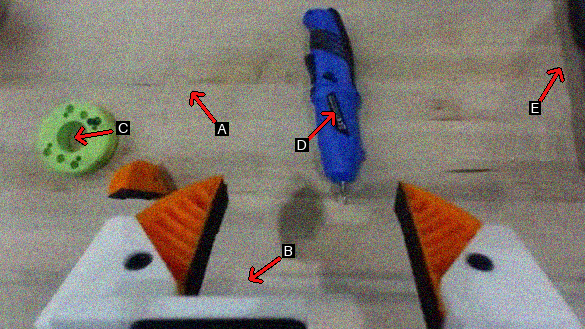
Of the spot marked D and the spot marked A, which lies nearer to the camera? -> The spot marked D
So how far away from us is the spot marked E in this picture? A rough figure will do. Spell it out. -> Sixteen inches
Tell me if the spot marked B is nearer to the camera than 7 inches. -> No
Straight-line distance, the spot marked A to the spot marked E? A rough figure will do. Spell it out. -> Seventeen inches
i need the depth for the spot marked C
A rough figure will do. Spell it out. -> Eighteen inches
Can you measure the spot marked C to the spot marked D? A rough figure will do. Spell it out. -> Thirteen inches
